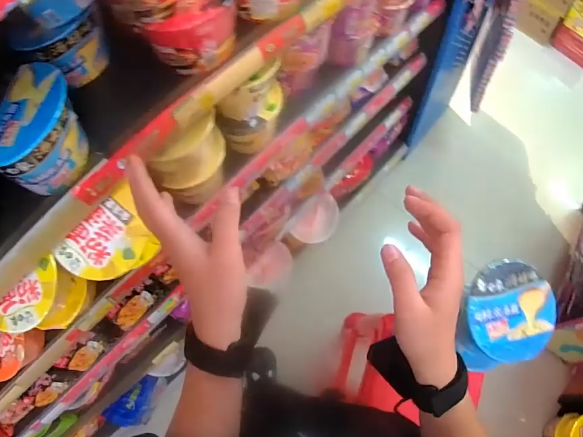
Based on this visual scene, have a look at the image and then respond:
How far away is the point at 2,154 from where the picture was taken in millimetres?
337

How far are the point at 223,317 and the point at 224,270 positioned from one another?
0.037 metres

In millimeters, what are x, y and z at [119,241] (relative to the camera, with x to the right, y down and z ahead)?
(-214, 33, 486)

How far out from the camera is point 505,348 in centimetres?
44.9

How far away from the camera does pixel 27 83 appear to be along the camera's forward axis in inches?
14.57

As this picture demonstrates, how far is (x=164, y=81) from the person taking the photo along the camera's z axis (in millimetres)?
605

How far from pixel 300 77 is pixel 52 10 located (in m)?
0.478

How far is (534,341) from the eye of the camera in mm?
454

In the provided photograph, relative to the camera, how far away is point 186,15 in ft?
1.277

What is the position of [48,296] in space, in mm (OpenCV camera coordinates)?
(-304, 108, 451)

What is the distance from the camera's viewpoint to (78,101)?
49.5 centimetres

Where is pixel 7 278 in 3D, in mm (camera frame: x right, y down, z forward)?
(-356, 89, 430)

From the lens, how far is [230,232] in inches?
11.69

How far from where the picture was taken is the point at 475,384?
0.941 m
